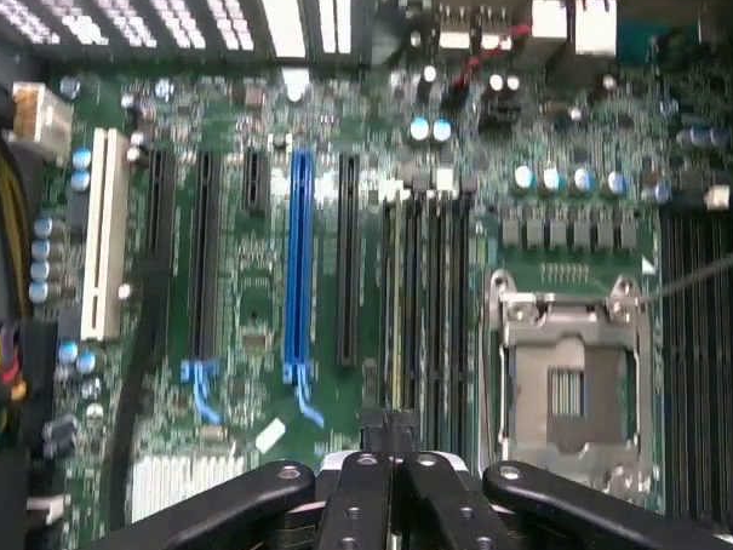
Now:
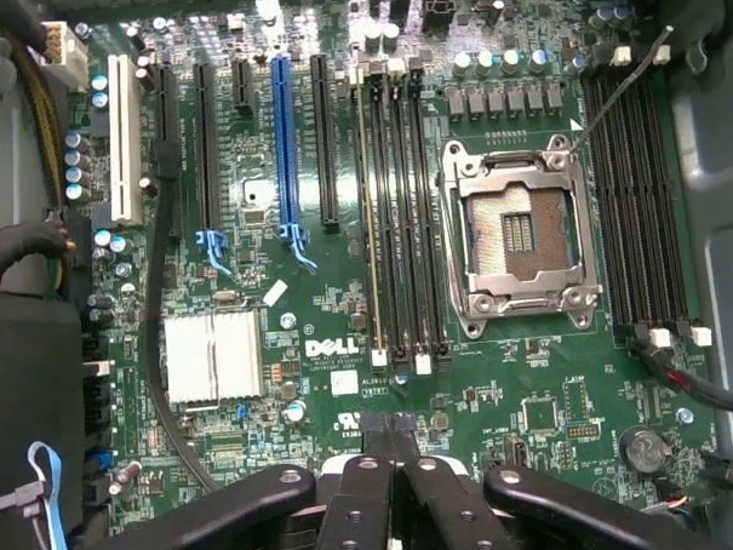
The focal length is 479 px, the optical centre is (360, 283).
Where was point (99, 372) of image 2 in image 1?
[50, 515]
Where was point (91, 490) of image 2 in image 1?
out of view
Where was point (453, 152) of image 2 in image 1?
[499, 285]
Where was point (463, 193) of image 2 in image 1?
[507, 340]
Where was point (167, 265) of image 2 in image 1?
[145, 391]
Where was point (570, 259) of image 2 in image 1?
[623, 432]
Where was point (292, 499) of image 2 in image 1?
on the gripper
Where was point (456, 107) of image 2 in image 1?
[509, 233]
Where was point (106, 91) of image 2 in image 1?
[88, 171]
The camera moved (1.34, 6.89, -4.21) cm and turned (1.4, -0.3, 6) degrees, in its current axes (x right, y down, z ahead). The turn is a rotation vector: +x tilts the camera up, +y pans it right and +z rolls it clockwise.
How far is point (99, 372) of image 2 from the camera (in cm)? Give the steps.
Same point in image 1: (50, 515)
Lens distortion: small
Corrected for the turn = (50, 515) rotated by (-1.4, 0.3, -6) degrees = (76, 560)
Disparity in y = 560 - 372 = 188 px
Pixels from centre = 560 - 283 = 277 px
Depth = (focal length × move down - pixels from centre × move ahead) / disparity = (479 × 6.89 - 277 × (-4.21)) / 188 = (3300.31 - (-1166.17)) / 188 = 4466.48 / 188 = 23.8 cm
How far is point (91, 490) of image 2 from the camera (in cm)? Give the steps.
Same point in image 1: out of view, so can't triangulate
Depth by eye ≈ 22.2 cm
